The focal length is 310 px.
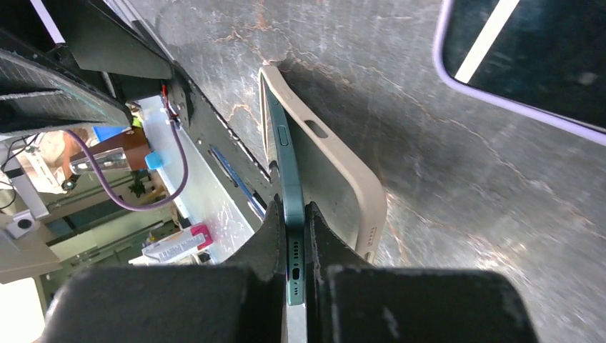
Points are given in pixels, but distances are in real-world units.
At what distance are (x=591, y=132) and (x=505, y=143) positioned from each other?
30 mm

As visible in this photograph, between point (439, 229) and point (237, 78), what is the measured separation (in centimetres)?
20.8

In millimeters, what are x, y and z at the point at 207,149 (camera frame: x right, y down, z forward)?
(-125, -31, 411)

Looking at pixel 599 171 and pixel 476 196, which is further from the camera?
pixel 476 196

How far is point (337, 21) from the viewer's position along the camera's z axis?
0.158m

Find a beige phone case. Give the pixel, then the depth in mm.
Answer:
[336, 179], 129 mm

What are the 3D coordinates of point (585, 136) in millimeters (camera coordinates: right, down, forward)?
(80, -10, 86)

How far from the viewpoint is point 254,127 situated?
0.286 metres

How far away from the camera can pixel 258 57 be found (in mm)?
234

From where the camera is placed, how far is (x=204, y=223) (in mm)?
653

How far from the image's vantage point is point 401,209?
0.172 m

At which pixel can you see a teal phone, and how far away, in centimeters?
(284, 161), 13.0 centimeters

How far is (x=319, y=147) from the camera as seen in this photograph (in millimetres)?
137

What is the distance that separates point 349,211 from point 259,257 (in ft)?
0.172

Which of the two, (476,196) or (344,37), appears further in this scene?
(344,37)

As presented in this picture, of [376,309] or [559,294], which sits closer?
[376,309]

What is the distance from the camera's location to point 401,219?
0.176m

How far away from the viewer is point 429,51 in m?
0.126
